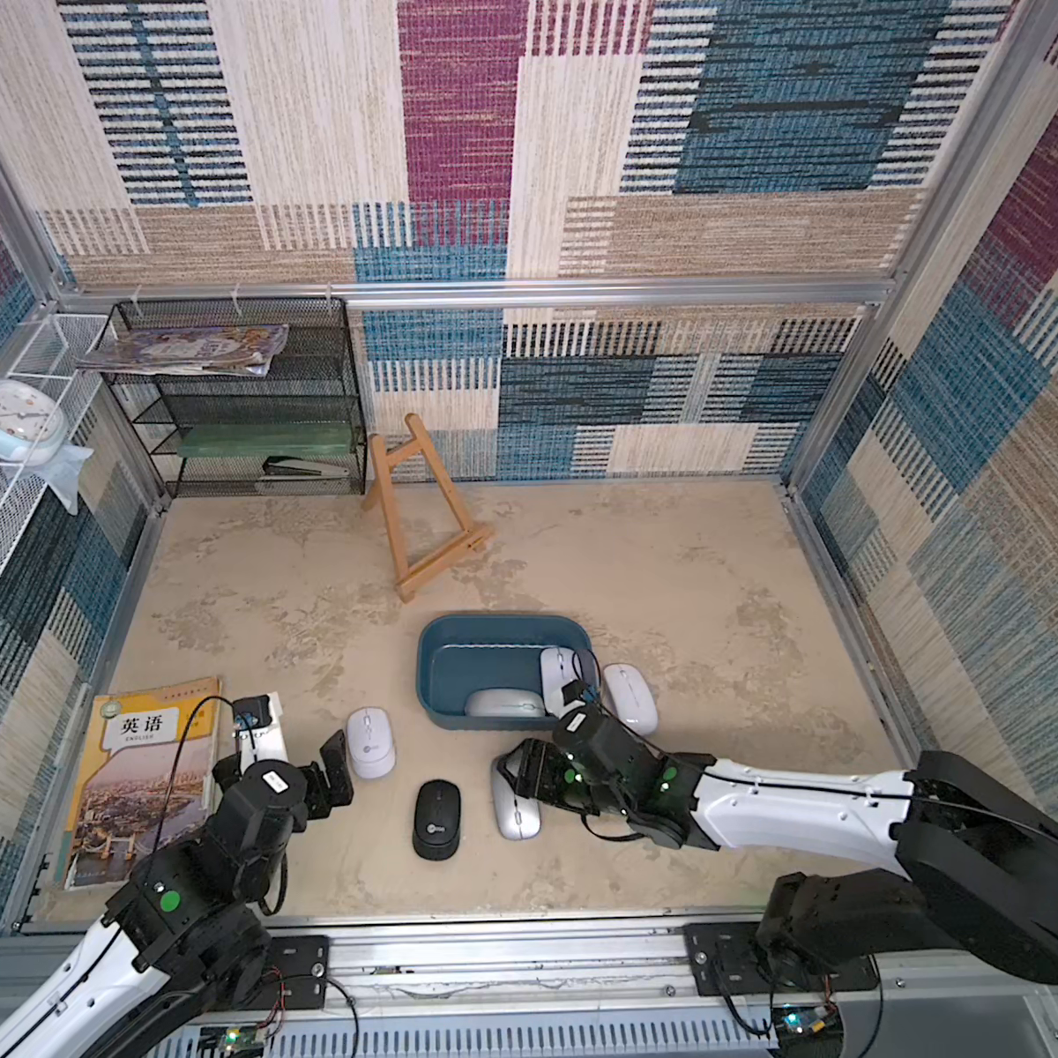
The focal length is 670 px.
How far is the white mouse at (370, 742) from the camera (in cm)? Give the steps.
Edges: (370, 704), (370, 780)
Real size ≈ 10.0 cm
Size in the image = 780 - 704 = 76 px
Distance from the camera = focal length × real size / size in the image = 670 × 10.0 / 76 = 88.2 cm
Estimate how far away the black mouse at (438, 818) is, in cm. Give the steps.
Edges: (438, 777), (438, 860)
Real size ≈ 10.1 cm
Size in the image = 860 - 777 = 83 px
Distance from the camera = focal length × real size / size in the image = 670 × 10.1 / 83 = 81.5 cm
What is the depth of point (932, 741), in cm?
93.2
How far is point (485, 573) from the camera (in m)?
1.106
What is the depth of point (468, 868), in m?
0.821
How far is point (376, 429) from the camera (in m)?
1.168
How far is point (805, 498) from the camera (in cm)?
124.4
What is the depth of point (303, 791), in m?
0.588
